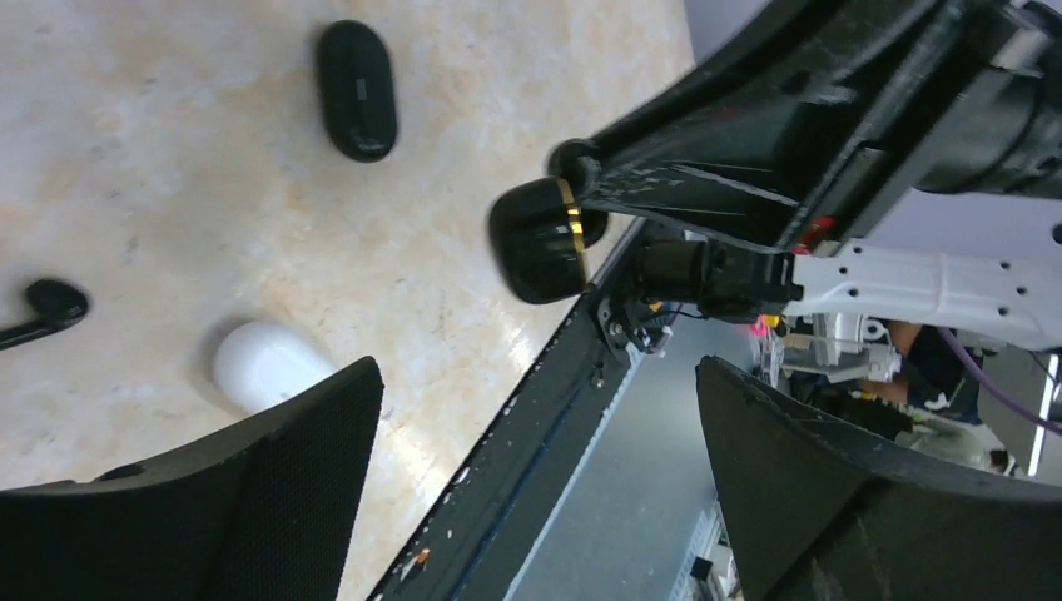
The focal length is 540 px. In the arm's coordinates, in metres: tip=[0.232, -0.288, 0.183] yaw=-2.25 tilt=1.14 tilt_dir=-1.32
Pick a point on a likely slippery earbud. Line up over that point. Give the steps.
Likely slippery earbud: pixel (56, 301)
Going straight down, the gripper lands at: (272, 332)
Offset right in the image ≈ -0.071 m
Offset up in the image ≈ 0.017 m
Image right, in the arm's axes = (cos(yaw), sin(yaw)) = (cos(-2.25), sin(-2.25)) = (-0.628, -0.778)
Image up, in the arm's axes = (-sin(yaw), cos(yaw)) = (0.778, -0.628)
Move = offset right × image right + offset up × image up = -0.071 × (-0.628, -0.778) + 0.017 × (0.778, -0.628) = (0.058, 0.045) m
New position = tip + move = (0.232, -0.288) + (0.058, 0.045) = (0.290, -0.243) m
Distance to move = √(0.058² + 0.045²) = 0.073 m
Lined up to begin with (within 0.02 m)? 0.073 ≥ 0.02, so no
